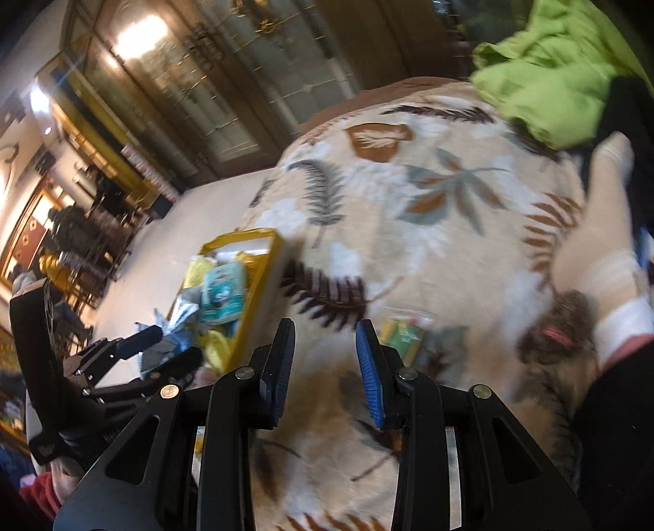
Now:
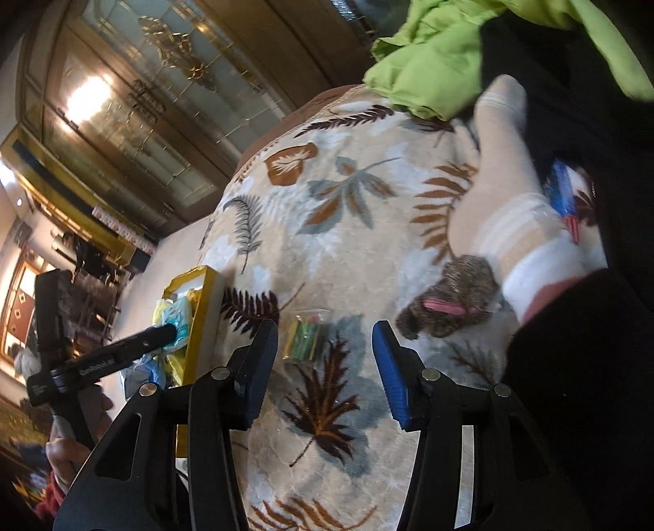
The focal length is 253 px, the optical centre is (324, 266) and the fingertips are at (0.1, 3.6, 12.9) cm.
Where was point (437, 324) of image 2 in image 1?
[547, 351]
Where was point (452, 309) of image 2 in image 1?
[565, 340]
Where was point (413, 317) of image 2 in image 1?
[531, 342]
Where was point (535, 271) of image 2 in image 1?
[626, 321]
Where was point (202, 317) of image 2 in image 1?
[260, 290]
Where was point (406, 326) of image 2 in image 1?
[522, 350]
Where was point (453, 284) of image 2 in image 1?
[568, 317]
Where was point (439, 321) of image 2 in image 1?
[549, 349]
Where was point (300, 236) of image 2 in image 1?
[399, 222]
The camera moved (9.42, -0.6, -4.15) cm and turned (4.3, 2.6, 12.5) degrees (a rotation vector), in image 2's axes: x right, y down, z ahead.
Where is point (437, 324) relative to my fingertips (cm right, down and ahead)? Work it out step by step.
Match in image 1: (547, 351)
Lens distortion: too large to triangulate
Depth by eye ≈ 17.5 cm
Right of the camera ≈ 8.7 cm
Down from the camera ≈ 4.4 cm
Offset = (right, down, depth) - fingertips = (8.7, 4.4, 17.5) - (0.1, 3.6, 12.9) = (8.6, 0.8, 4.6) cm
Would closing now pinch that exact spot? no
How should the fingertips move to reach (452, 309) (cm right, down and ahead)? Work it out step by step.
Match in image 1: (565, 340)
Lens distortion: too large to triangulate
Depth by eye ≈ 16.8 cm
Right of the camera ≈ 9.5 cm
Down from the camera ≈ 3.1 cm
Offset = (right, down, depth) - fingertips = (9.5, 3.1, 16.8) - (0.1, 3.6, 12.9) = (9.4, -0.5, 3.9) cm
Would closing now pinch that exact spot? no
